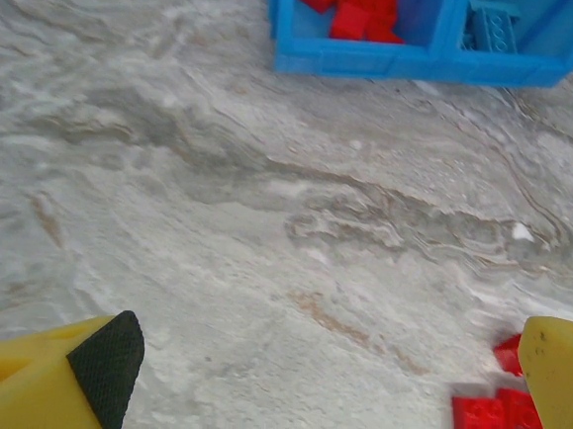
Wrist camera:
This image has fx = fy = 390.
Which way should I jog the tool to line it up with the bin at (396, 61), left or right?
right

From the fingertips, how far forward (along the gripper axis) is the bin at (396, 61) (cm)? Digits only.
31.0

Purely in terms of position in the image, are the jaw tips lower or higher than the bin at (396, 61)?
lower

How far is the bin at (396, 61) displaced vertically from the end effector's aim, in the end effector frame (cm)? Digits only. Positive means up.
+2.6

